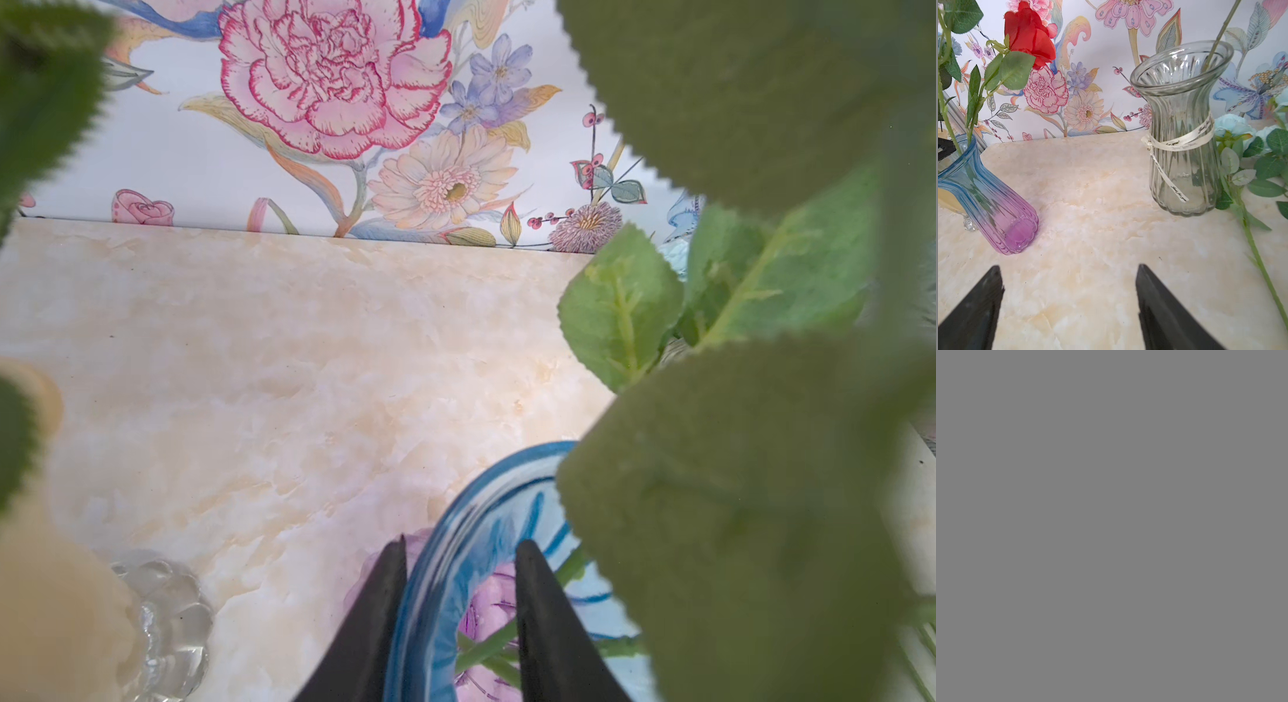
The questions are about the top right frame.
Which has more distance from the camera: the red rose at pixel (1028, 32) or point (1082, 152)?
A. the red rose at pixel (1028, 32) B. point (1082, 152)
B
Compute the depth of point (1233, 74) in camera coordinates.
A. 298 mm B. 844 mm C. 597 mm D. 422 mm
D
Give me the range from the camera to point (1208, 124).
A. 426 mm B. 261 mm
B
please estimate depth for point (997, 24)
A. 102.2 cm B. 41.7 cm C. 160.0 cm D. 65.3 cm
B
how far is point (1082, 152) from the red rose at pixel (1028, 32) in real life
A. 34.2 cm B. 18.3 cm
A
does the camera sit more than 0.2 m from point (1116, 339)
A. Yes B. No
A
